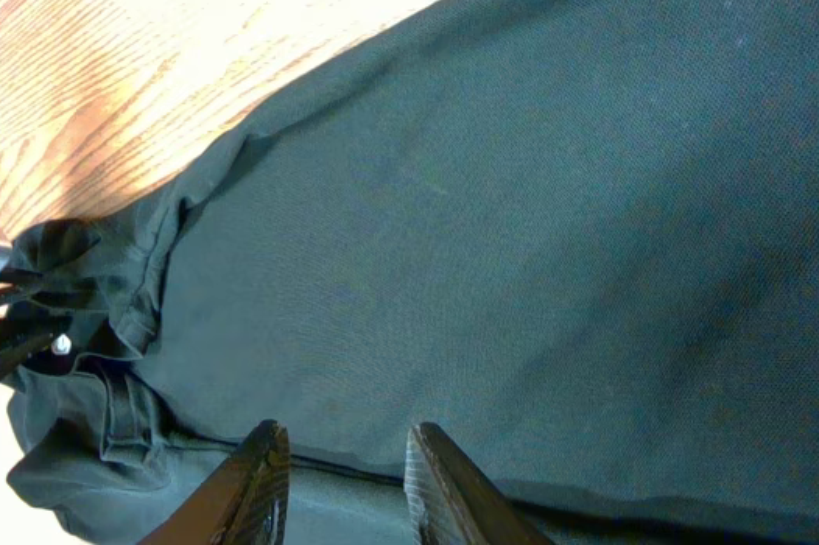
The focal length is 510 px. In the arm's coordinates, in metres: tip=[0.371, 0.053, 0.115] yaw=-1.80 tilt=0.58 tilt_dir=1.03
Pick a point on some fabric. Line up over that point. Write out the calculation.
Fabric: pixel (500, 243)
Going straight down, the gripper lands at: (517, 284)
Error right in the image ≈ -0.008 m
Error up in the image ≈ 0.016 m
Image right, in the arm's axes = (cos(yaw), sin(yaw)) = (cos(-1.80), sin(-1.80)) = (-0.227, -0.974)
Image up, in the arm's axes = (-sin(yaw), cos(yaw)) = (0.974, -0.227)
Move = error right × image right + error up × image up = -0.008 × (-0.227, -0.974) + 0.016 × (0.974, -0.227) = (0.017, 0.004) m
New position = tip + move = (0.371, 0.053) + (0.017, 0.004) = (0.388, 0.057) m
Length of the move = √(0.017² + 0.004²) = 0.017 m
Lined up to begin with (within 0.02 m)? 0.017 < 0.02, so yes
